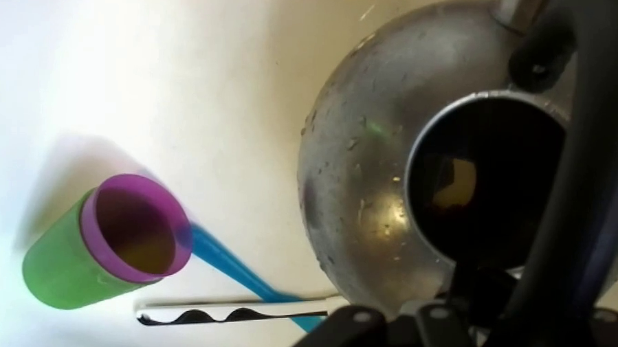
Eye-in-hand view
Query: To bring the dark arched handle to the green-and-purple cup, is the motion to the right or to the left in the image?
Result: left
Query: The dark arched handle is the goal; which way does the green-and-purple cup move relative to the camera: farther or closer?
Result: closer
Query: Do you think the green-and-purple cup is narrow enough for the gripper fingers if they open to 0.1 m?
Result: yep
